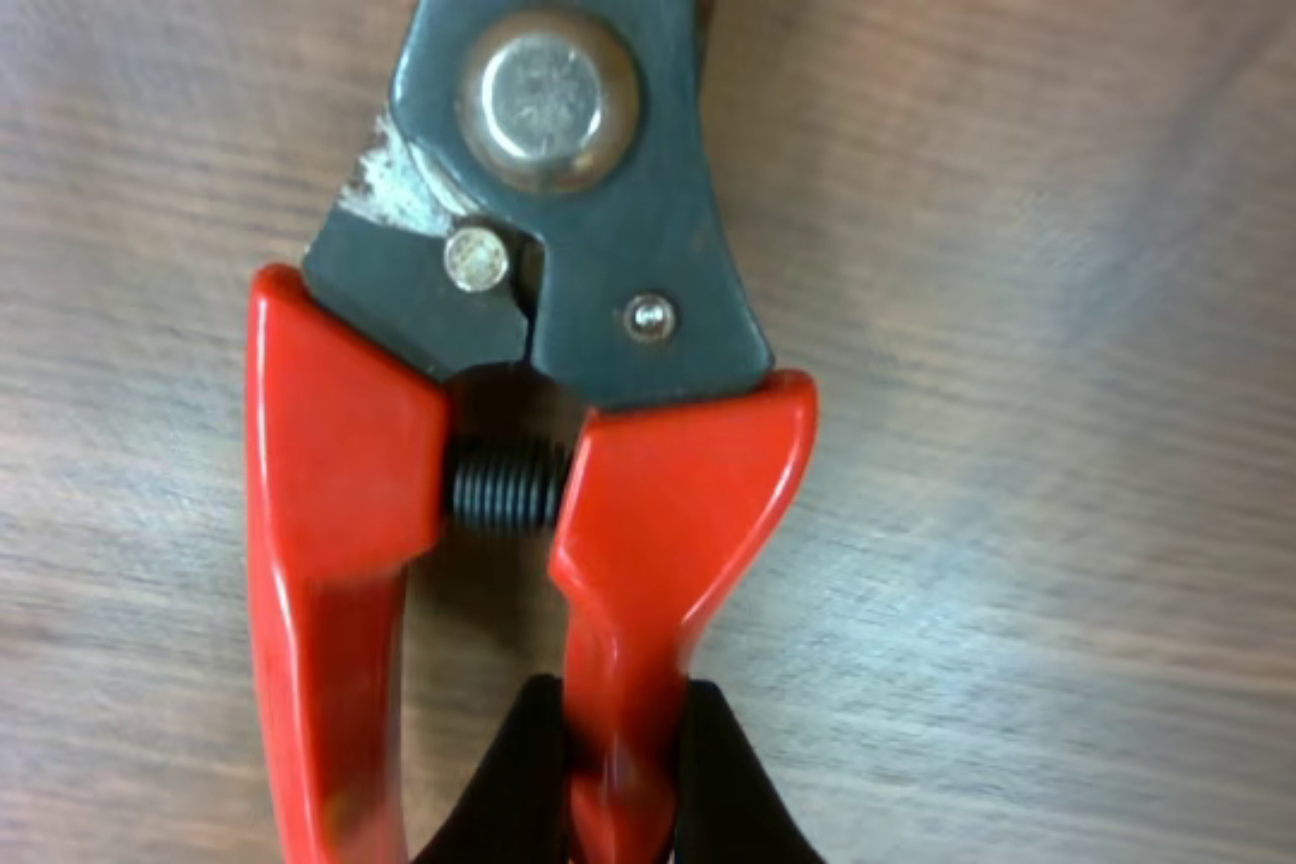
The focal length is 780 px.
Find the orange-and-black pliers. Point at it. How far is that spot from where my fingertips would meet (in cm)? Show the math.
Where the fingertips would meet: at (622, 715), depth ≈ 9.5 cm
Orange-and-black pliers: at (522, 243), depth ≈ 6.6 cm
Forward = object depth − fingertip depth = 6.6 − 9.5 = -2.9 cm
Right of the fingertips ≈ -0.8 cm
Down from the fingertips ≈ -5.1 cm
Distance = √(forward² + right² + down²) = √((-2.9)² + (-0.8)² + (-5.1)²) = 5.9 cm
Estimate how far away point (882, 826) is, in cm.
12.0
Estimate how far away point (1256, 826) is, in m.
0.122
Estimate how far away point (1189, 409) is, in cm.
9.1
